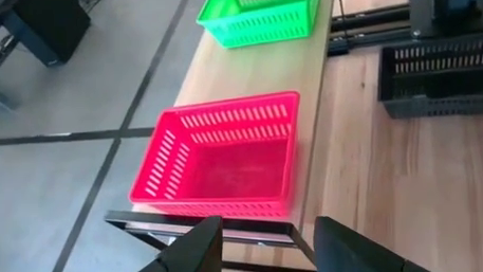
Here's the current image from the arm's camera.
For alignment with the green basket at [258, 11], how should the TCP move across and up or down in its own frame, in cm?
0.7 to the right; 9.9 up
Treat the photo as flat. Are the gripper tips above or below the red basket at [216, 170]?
below
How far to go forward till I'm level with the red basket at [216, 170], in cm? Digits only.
25.7
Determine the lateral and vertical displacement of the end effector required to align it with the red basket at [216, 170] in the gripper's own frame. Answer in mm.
41 to the left; 70 down
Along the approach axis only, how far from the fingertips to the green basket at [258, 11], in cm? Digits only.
36.2
